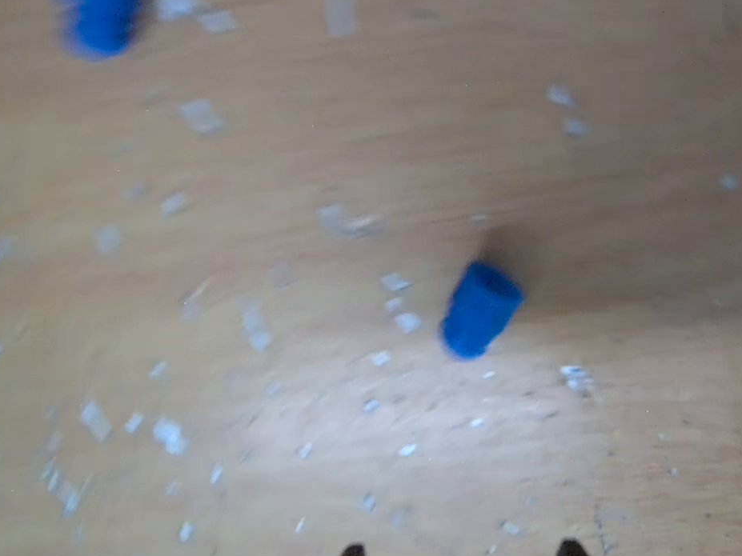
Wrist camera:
gripper aperture needed for the blue stopper at <485, 299> (centimetres)?
1.5 cm

What's the end-to-end length of the blue stopper at <485, 299> (centimetres)?
2.2 cm

